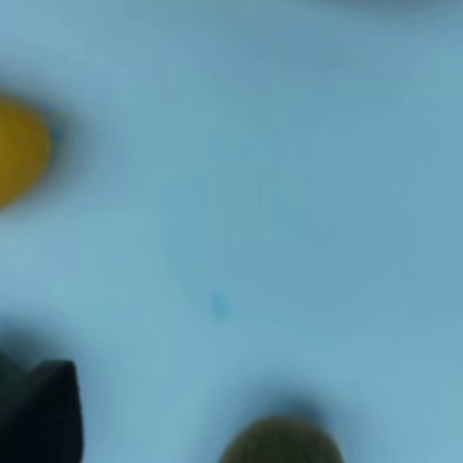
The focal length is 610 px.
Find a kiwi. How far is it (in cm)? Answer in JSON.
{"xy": [277, 443], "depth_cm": 24.3}
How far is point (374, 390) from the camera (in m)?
0.274
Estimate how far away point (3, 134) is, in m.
0.219
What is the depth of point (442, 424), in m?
0.277
